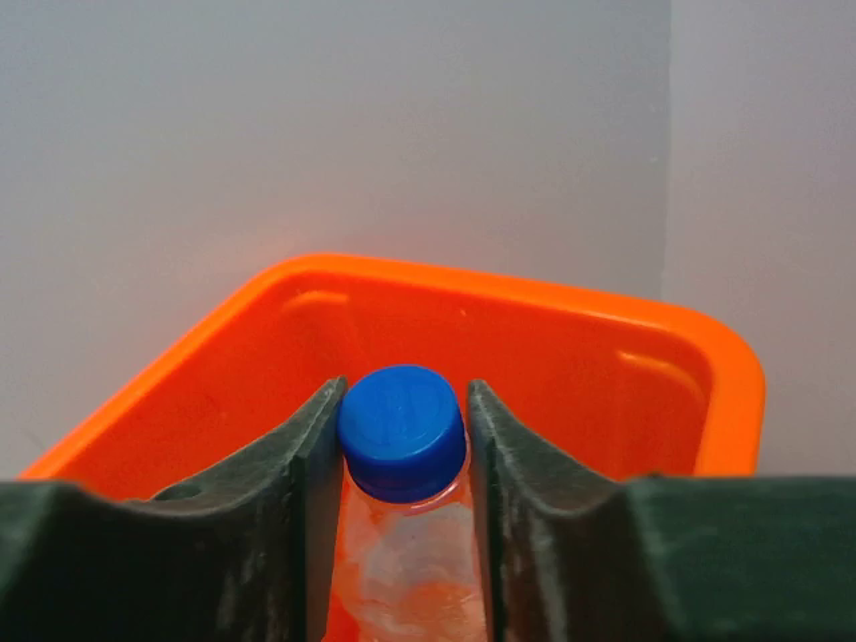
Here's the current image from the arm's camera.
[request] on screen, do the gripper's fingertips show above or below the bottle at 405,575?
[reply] above
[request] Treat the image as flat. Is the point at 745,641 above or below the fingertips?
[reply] below
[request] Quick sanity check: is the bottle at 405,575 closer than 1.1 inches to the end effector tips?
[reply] no
